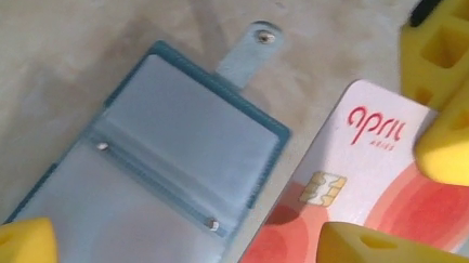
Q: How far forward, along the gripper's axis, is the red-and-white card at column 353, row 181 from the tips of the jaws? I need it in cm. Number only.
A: 1.2
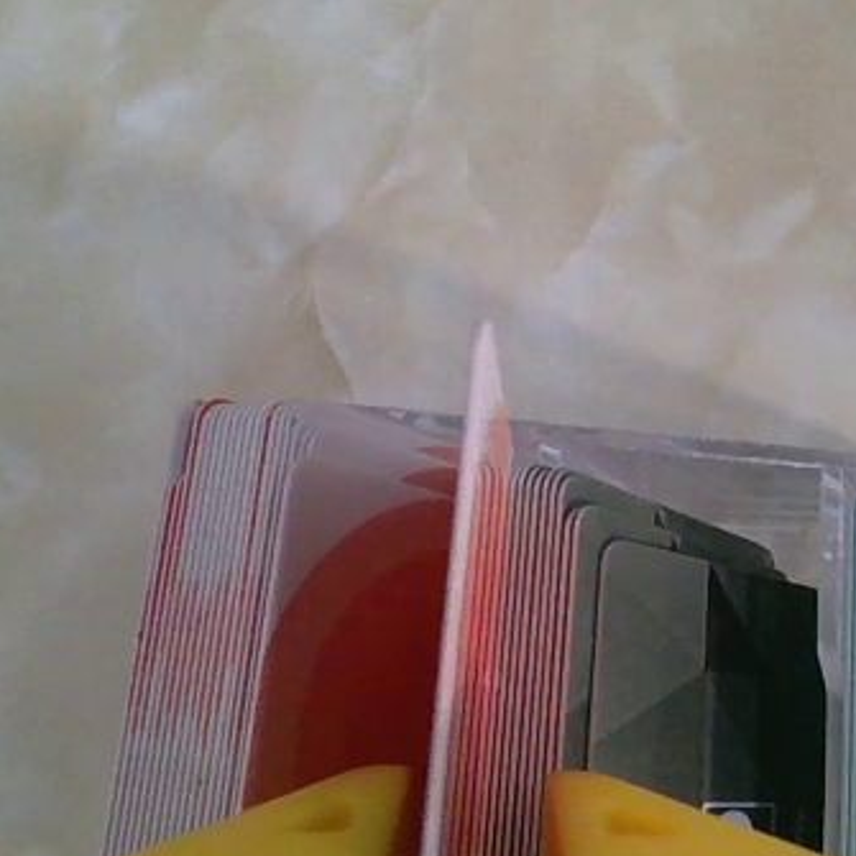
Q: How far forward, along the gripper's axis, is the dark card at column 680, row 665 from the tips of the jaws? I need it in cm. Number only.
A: 2.3
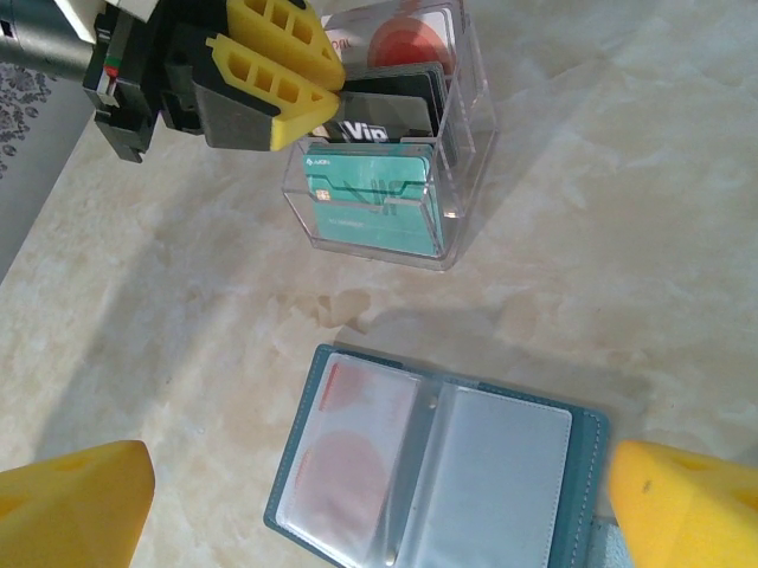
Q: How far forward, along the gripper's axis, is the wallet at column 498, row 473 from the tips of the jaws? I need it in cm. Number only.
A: 7.7
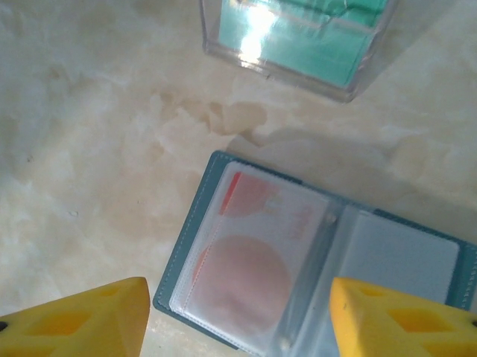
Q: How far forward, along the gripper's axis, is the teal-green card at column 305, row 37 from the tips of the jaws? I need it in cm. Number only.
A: 11.4
